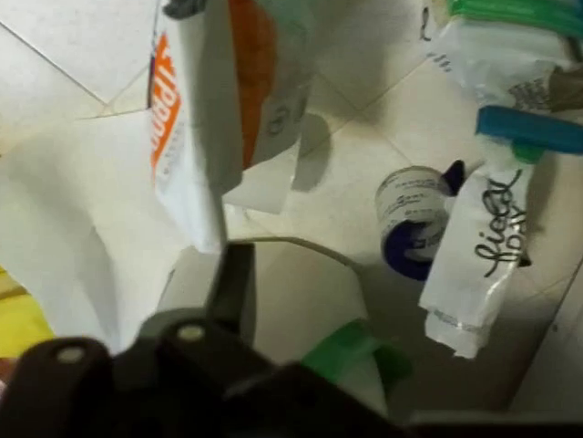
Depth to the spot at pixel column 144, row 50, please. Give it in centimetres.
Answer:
~38.3 centimetres
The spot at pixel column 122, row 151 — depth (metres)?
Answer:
~0.424 metres
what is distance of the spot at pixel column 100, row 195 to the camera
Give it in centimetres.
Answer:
~44.7 centimetres
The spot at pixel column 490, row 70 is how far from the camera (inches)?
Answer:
~12.8 inches
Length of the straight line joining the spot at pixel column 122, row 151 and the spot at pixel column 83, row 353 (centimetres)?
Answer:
~33.0 centimetres
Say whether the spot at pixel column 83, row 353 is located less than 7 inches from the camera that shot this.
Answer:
Yes
